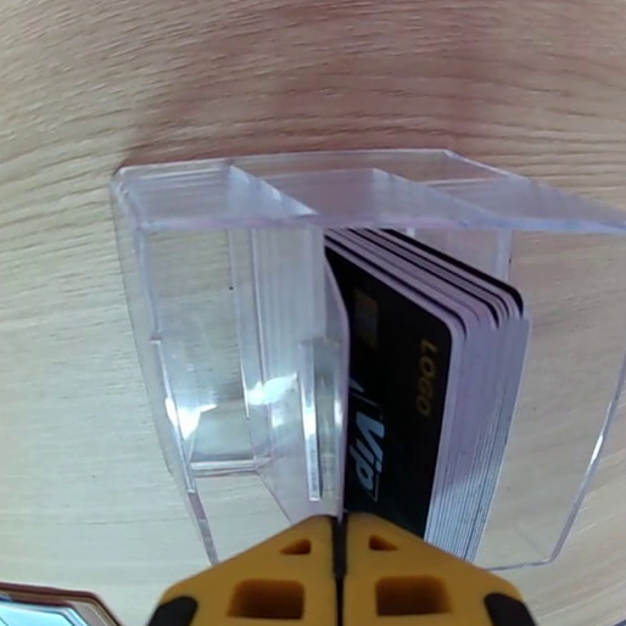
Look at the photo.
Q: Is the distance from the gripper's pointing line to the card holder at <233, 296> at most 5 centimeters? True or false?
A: True
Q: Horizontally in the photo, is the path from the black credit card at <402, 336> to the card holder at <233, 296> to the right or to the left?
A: Left
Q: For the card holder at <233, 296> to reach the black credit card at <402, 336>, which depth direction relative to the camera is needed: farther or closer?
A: Closer
